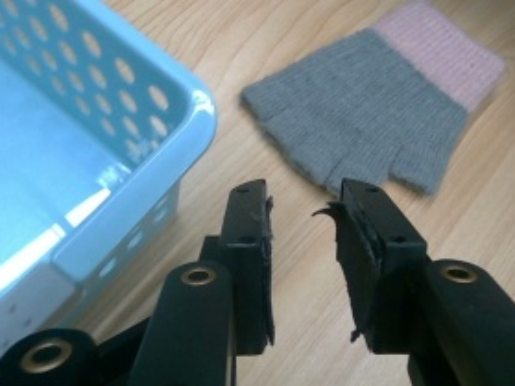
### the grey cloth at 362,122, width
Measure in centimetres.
11.2 centimetres.

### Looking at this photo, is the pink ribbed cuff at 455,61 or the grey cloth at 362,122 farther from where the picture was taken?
The pink ribbed cuff.

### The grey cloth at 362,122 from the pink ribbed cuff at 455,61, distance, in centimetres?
9.7 centimetres.

